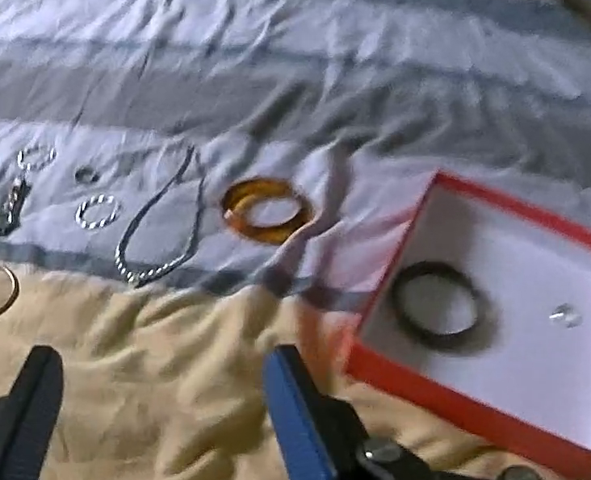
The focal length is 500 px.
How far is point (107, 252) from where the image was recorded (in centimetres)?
37.1

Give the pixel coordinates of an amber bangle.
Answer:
(268,211)

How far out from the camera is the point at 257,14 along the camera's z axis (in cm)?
81.3

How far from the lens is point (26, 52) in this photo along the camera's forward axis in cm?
65.8

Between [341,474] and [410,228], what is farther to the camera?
[410,228]

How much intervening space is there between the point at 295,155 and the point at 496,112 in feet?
0.976

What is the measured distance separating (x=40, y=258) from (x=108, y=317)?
0.298 feet

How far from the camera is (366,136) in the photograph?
0.523 meters

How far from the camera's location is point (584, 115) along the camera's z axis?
24.76 inches

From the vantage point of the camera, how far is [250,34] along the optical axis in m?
0.724

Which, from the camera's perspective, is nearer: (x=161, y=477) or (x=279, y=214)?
(x=161, y=477)

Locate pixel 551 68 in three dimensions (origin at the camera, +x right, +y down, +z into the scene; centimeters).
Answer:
(47.2, -28.6, 75.8)

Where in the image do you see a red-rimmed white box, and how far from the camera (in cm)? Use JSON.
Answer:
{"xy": [478, 409], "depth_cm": 26.8}

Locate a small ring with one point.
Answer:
(567, 316)

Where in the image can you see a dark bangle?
(442,308)

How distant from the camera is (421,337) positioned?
0.346 metres

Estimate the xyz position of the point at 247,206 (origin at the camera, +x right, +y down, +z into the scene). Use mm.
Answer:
(-42, -29, 430)

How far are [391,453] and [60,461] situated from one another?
236mm

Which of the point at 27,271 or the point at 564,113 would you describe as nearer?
the point at 27,271

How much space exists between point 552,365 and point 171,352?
0.923 feet

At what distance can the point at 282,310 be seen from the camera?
33.7cm

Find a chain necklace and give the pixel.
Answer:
(163,223)
